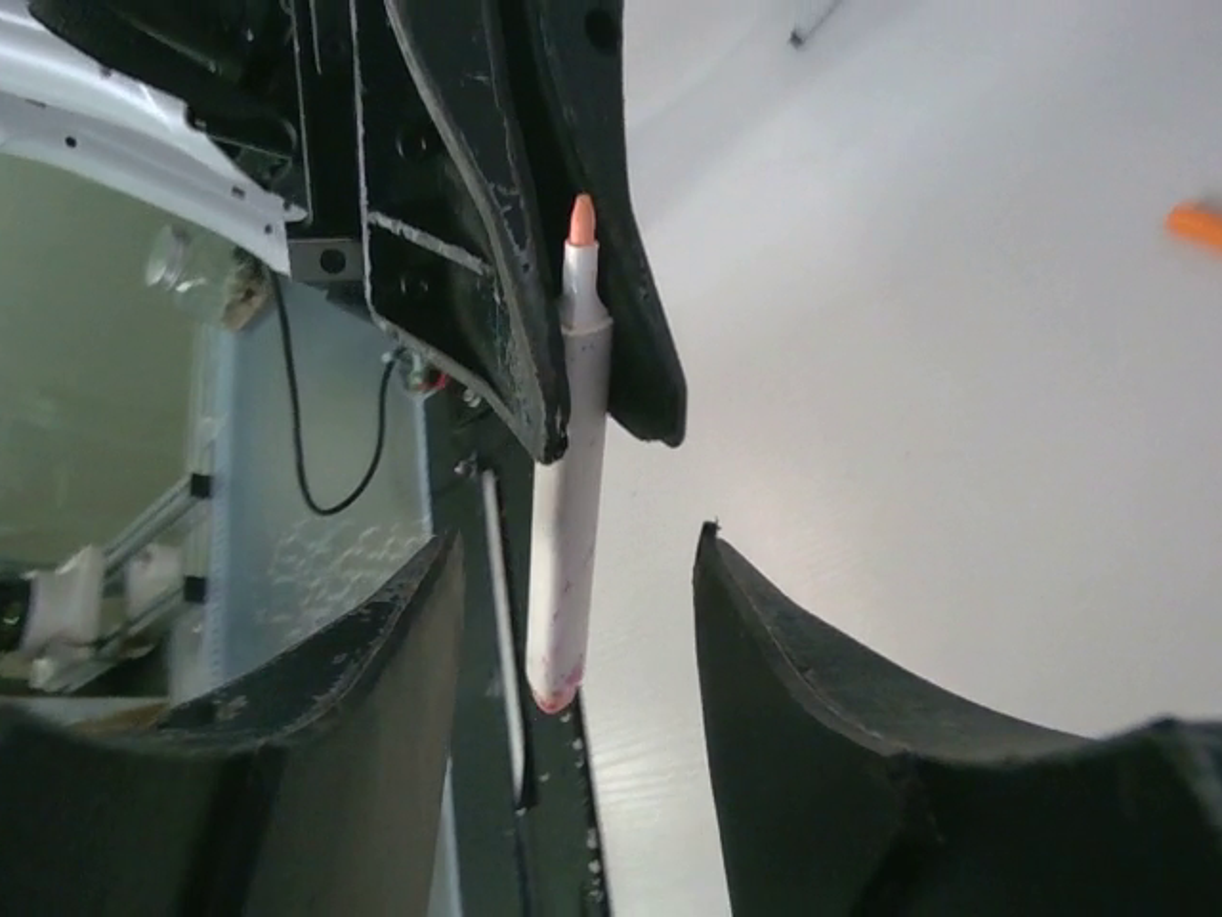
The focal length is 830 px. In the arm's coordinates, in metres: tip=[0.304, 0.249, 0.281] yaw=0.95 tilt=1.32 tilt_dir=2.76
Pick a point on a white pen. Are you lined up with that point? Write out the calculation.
White pen: at (568, 478)
Going straight down, the gripper lands at: (1019, 658)
Offset right in the picture: about 0.001 m
Offset up in the picture: about 0.013 m
Picture right, in the arm's axes = (cos(yaw), sin(yaw)) = (cos(0.95), sin(0.95)) = (0.582, 0.813)
Picture up, in the arm's axes = (-sin(yaw), cos(yaw)) = (-0.813, 0.582)
Move = offset right * picture right + offset up * picture up = 0.001 * (0.582, 0.813) + 0.013 * (-0.813, 0.582) = (-0.010, 0.008) m
Goal = tip + move = (0.304, 0.249) + (-0.010, 0.008) = (0.294, 0.257) m
Length of the move = sqrt((-0.010)^2 + 0.008^2) = 0.013 m
Lined up (within 0.02 m)? 0.013 < 0.02, so yes
